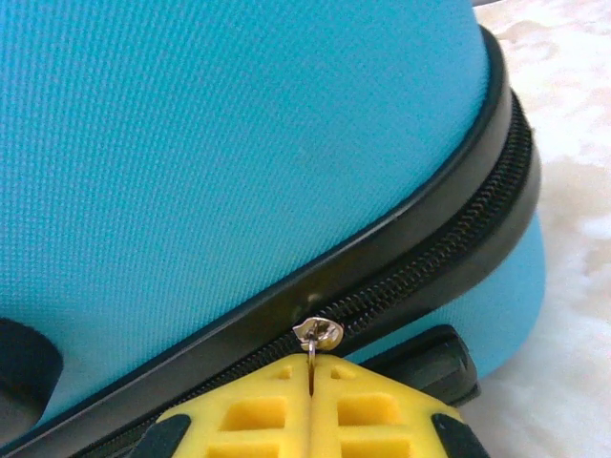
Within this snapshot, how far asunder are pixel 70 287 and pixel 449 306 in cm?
8.7

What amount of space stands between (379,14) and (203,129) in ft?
0.114

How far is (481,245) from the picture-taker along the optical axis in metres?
0.083

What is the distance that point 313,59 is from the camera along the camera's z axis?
6.2 cm

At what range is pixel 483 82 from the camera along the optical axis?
78mm

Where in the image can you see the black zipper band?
[430, 253]

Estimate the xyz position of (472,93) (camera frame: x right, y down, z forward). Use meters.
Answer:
(0.034, -0.029, 0.076)

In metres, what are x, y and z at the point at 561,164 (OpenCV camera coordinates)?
(0.141, -0.038, 0.205)

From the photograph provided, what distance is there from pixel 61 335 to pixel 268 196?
0.054m

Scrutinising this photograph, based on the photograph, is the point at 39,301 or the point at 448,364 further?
the point at 448,364

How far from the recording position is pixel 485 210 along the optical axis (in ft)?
0.270

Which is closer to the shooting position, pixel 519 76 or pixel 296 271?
pixel 296 271

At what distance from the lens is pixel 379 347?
0.097 metres

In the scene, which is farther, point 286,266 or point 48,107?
point 286,266

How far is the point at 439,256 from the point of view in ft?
0.270

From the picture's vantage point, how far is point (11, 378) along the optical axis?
0.228ft

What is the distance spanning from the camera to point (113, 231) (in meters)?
0.069

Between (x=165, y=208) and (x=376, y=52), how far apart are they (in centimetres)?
4.6
